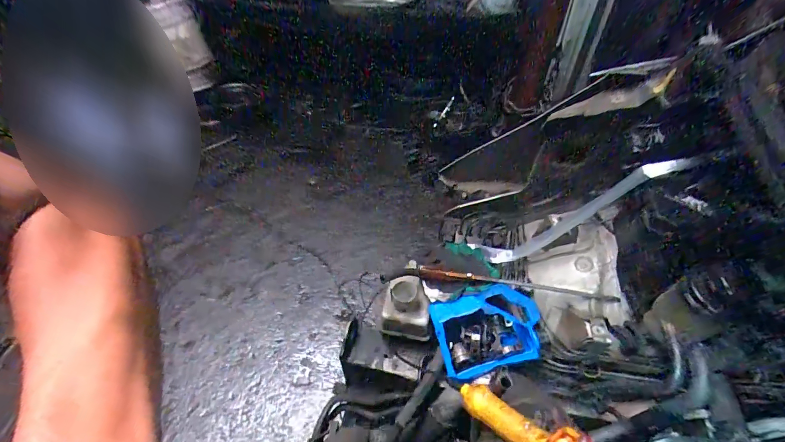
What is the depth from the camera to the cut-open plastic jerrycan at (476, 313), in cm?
75.7
